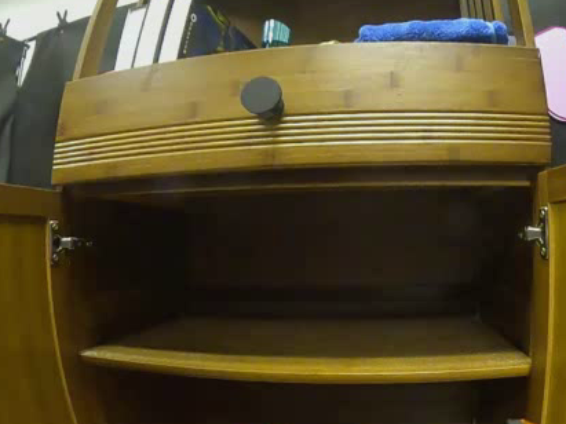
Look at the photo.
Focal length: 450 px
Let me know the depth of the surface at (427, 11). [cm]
about 85.1 cm
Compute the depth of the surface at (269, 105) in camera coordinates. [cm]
about 40.4 cm
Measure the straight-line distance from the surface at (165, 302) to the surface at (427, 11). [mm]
about 864 mm
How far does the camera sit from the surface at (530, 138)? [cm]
about 38.3 cm
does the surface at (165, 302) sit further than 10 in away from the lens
yep
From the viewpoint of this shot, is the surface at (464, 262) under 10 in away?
nope
